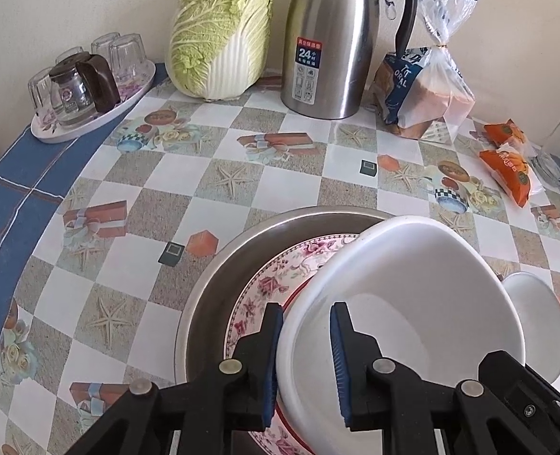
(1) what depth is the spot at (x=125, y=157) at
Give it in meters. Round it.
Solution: It's 0.34m away.
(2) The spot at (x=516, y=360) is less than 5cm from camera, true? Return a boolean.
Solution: false
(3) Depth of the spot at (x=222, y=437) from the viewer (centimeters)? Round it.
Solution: Around 5cm.
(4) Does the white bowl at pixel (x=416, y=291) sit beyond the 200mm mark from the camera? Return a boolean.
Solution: false
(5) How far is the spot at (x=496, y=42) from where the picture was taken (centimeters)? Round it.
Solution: Its depth is about 32cm.
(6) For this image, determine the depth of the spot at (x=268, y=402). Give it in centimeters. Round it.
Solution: I'd say 7cm.
